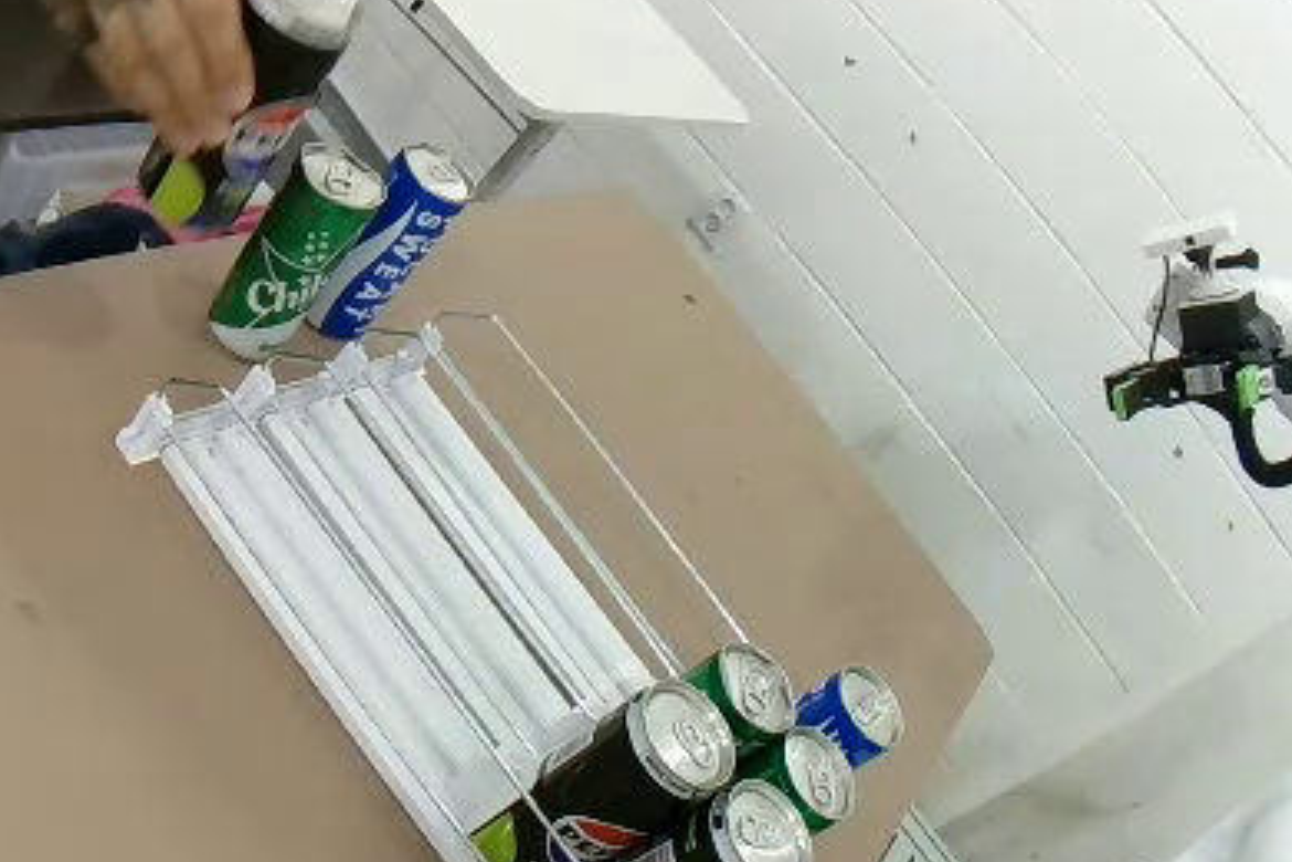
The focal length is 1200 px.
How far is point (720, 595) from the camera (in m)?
0.868
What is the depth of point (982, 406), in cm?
201.6
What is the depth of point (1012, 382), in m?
1.975
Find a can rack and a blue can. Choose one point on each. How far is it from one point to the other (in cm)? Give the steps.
Can rack: pixel (425, 601), depth ≈ 65.9 cm
Blue can: pixel (853, 707), depth ≈ 63.4 cm
Gap across the image ≈ 23.9 cm
Depth gap = 65.9 - 63.4 = 2.5 cm
Straight-line distance = √(gap across the image² + depth gap²) = √(23.9² + 2.5²) = 24.0 cm
